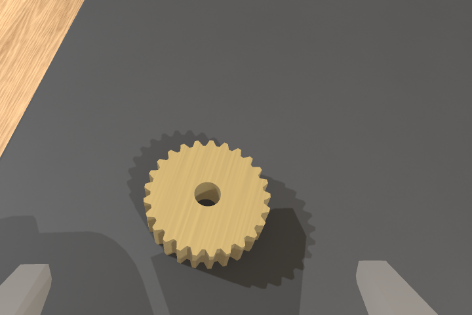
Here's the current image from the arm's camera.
**Relative to the hand, does point (276, 63) fall on the left or right?**
right

**In which lateral direction, left or right, does point (353, 140) sit relative to the gripper?**
right

**how far do I still have to push forward to be even with the gear near (198, 221)
In millimeters, please.**
19

**From the wrist camera, does point (460, 34) show up left or right of the gripper?**
right

**Tell me the horizontal and vertical moves to align the end effector with the gear near (198, 221). In millimeters, please. Use signs: + is right and up.**
-2, 1

**In the eye-in-hand camera, how far vertically is point (460, 34) from the gripper's approach line (millimeters)? Positive means up.**
38

